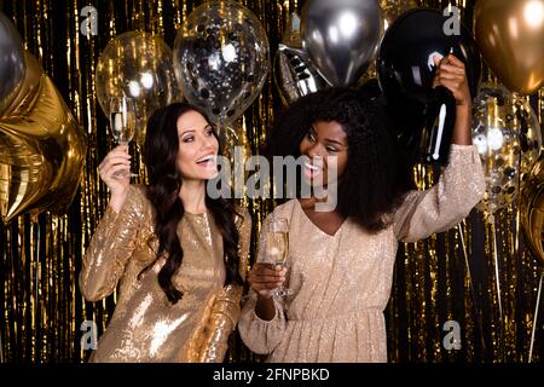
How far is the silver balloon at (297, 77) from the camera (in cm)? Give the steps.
Endpoints: (280, 43), (302, 97)
True span: about 17.9 cm
Span in pixels = sqrt((302 - 280)^2 + (97 - 43)^2) = 58 px
Focal length: about 950 px
Depth = focal length * true span / span in pixels = 950 * 17.9 / 58 = 293.2 cm
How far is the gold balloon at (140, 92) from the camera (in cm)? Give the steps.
Endpoints: (138, 31), (138, 142)
True span: about 36.5 cm
Span in pixels = 142 - 31 = 111 px
Depth = focal length * true span / span in pixels = 950 * 36.5 / 111 = 312.4 cm
